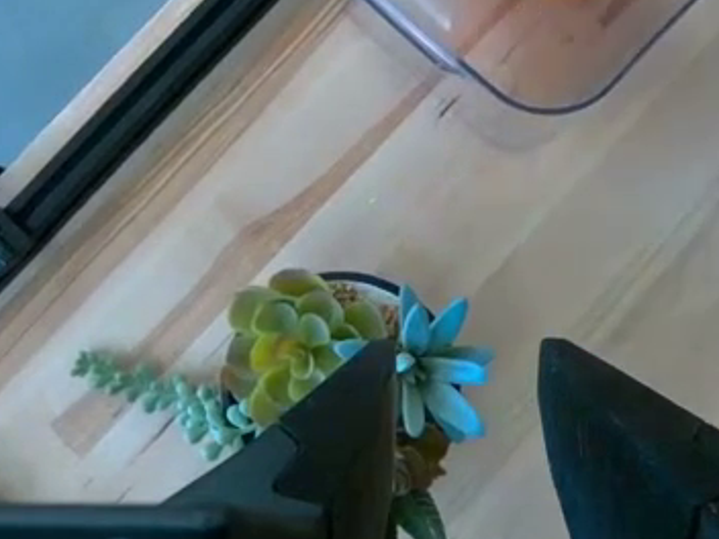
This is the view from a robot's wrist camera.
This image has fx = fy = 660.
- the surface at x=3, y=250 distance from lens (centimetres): 34.2
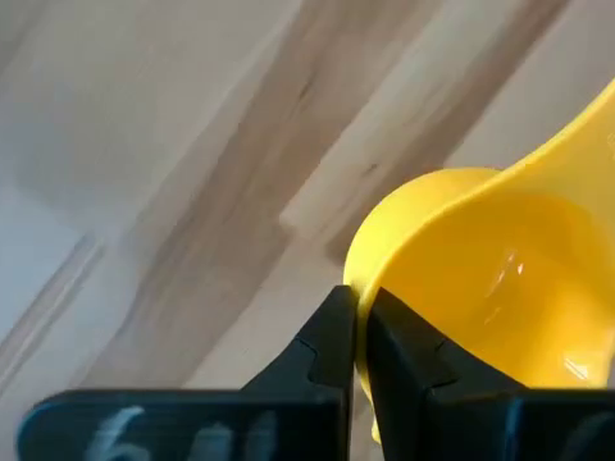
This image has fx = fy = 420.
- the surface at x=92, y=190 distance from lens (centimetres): 16.0
